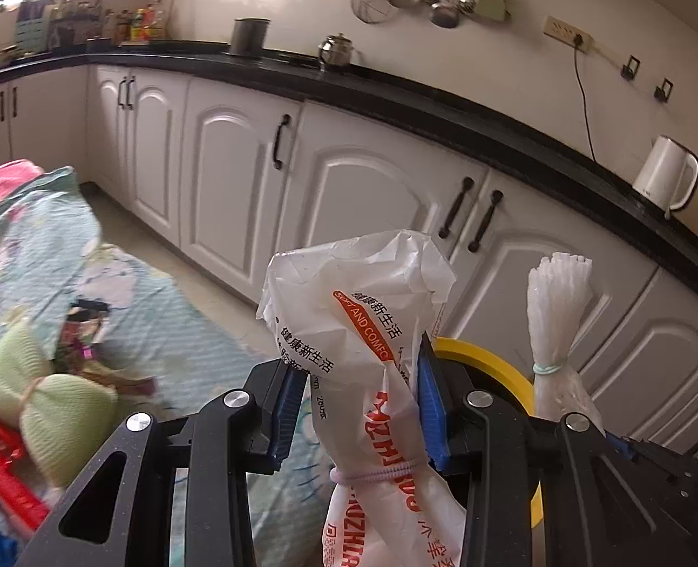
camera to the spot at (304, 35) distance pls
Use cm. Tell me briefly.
It's 102.5 cm away.
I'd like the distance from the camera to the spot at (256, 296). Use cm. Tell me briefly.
Close to 95.1 cm.
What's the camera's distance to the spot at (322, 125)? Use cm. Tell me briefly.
I'd say 61.3 cm.
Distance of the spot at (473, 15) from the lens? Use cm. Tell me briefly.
Close to 75.4 cm.
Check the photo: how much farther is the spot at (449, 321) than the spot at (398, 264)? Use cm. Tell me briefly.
About 58.2 cm further away.
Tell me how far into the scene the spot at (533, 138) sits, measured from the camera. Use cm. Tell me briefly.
Around 86.9 cm.
